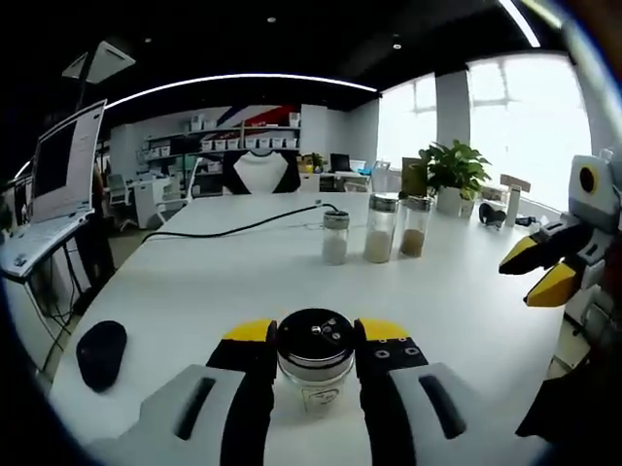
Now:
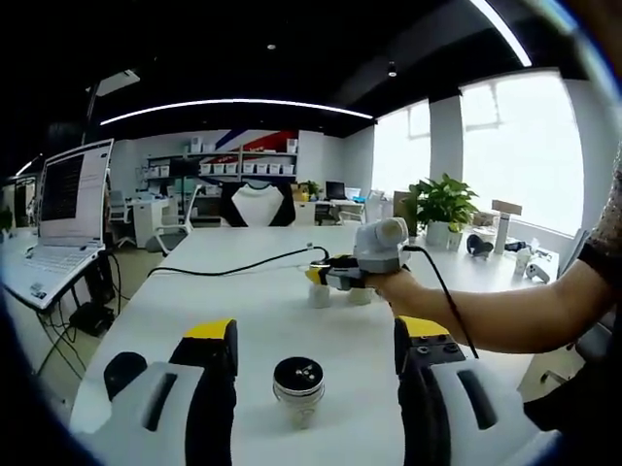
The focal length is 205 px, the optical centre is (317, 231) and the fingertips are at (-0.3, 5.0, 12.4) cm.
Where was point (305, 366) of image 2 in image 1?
[325, 321]
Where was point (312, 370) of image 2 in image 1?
[336, 326]
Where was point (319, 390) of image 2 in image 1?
[347, 359]
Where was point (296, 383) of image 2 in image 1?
[313, 348]
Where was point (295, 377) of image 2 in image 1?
[312, 337]
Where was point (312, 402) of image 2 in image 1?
[337, 378]
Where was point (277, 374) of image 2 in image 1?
[283, 334]
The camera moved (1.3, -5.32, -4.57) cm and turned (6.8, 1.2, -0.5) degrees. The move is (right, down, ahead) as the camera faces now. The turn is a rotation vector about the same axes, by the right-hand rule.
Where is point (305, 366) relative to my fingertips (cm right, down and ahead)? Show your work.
Match in image 1: (325, 321)
Lens distortion: too large to triangulate
Estimated depth ≈ 15.1 cm
Right of the camera ≈ -1.0 cm
Down from the camera ≈ 11.9 cm
Offset = (right, down, depth) - fingertips = (-1.0, 11.9, 15.1) - (-0.3, 5.0, 12.4) = (-0.7, 6.9, 2.7) cm
Would the fingertips close on that exact spot? no
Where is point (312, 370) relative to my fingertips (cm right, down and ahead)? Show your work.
Match in image 1: (336, 326)
Lens distortion: too large to triangulate
Estimated depth ≈ 14.6 cm
Right of the camera ≈ -0.4 cm
Down from the camera ≈ 11.9 cm
Offset = (right, down, depth) - fingertips = (-0.4, 11.9, 14.6) - (-0.3, 5.0, 12.4) = (-0.1, 6.9, 2.2) cm
Would the fingertips close on that exact spot? no
